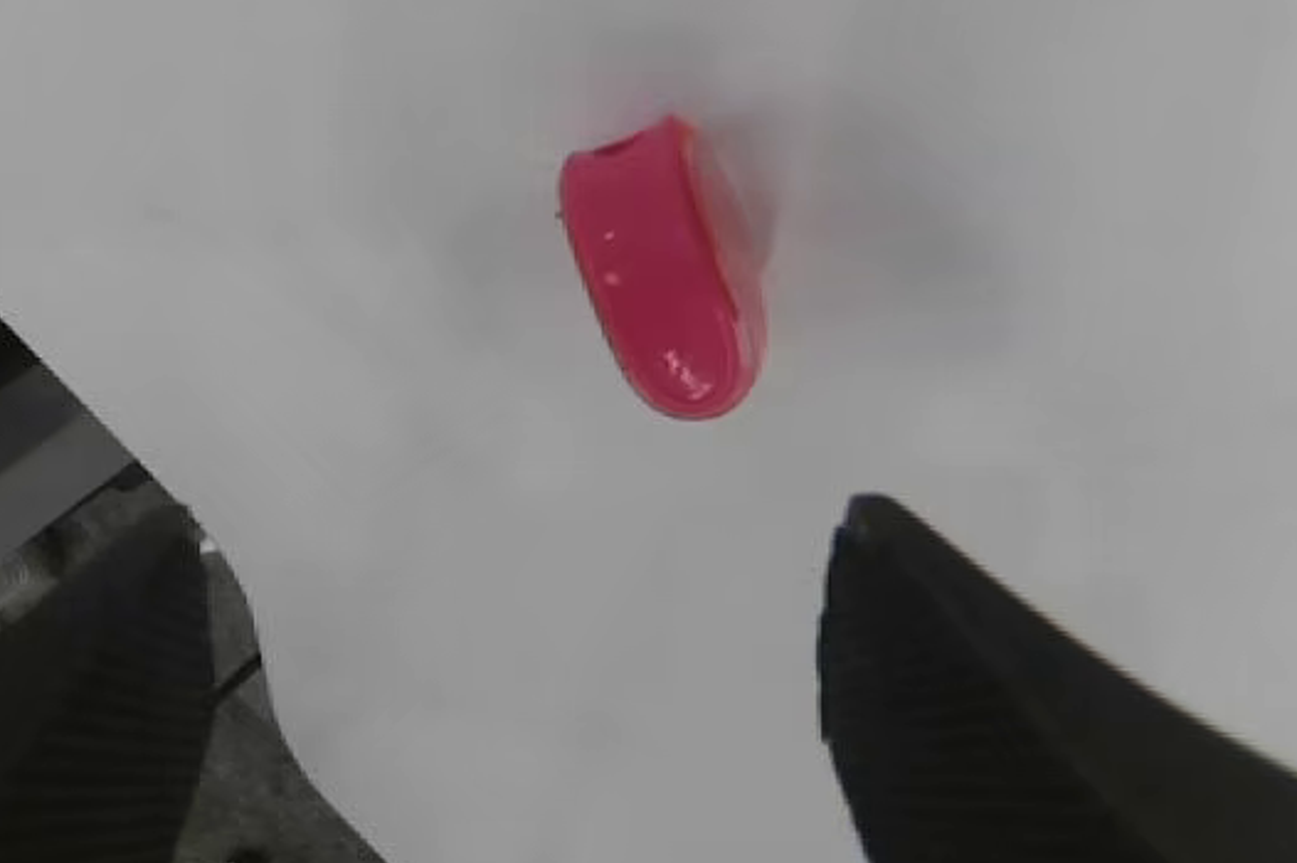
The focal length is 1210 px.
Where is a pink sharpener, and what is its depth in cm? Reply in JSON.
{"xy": [659, 240], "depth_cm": 16.0}
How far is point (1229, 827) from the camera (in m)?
0.066
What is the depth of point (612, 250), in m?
0.162
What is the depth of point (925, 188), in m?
0.185
